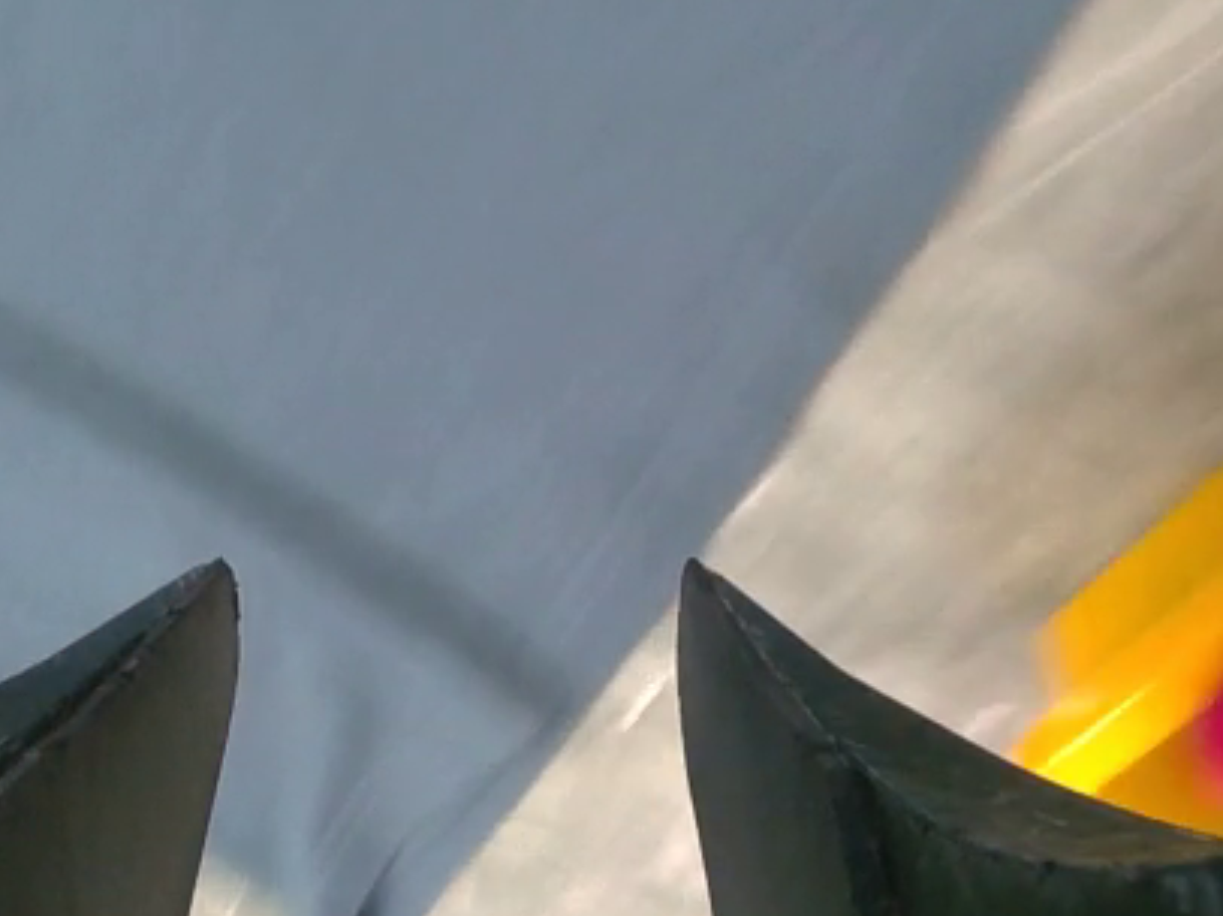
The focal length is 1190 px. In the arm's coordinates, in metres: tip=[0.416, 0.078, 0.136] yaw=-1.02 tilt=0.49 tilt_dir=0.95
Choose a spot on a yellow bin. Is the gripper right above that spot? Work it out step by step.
Yellow bin: at (1143, 649)
Going straight down, the gripper lands at: (592, 305)
Offset right in the image ≈ 0.107 m
Offset up in the image ≈ -0.040 m
Image right, in the arm's axes = (cos(yaw), sin(yaw)) = (cos(-1.02), sin(-1.02)) = (0.523, -0.852)
Image up, in the arm's axes = (-sin(yaw), cos(yaw)) = (0.852, 0.523)
Move = offset right * image right + offset up * image up = 0.107 * (0.523, -0.852) + (-0.040) * (0.852, 0.523) = (0.022, -0.112) m
New position = tip + move = (0.416, 0.078) + (0.022, -0.112) = (0.438, -0.034) m
Length of the move = sqrt(0.022^2 + (-0.112)^2) = 0.114 m
Lined up (within 0.02 m)? 0.114 >= 0.02, so no
